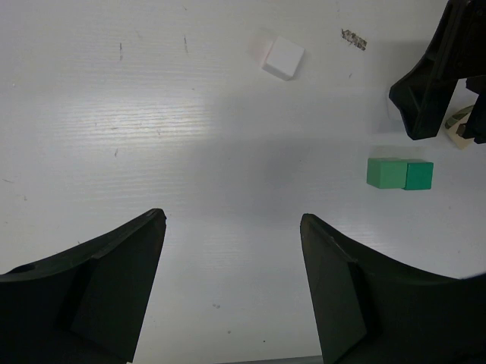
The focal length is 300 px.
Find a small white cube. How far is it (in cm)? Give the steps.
Position in the image: (284, 57)
Edges: (269, 51), (297, 65)
Size in pixels = sqrt((297 - 269)^2 + (65 - 51)^2) = 31 px
Physical size: about 2.9 cm
Depth = focal length * physical size / size in pixels = 300 * 2.9 / 31 = 28.1 cm
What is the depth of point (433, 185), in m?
0.351
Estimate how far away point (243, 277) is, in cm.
35.5
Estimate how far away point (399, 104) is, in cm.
28.0
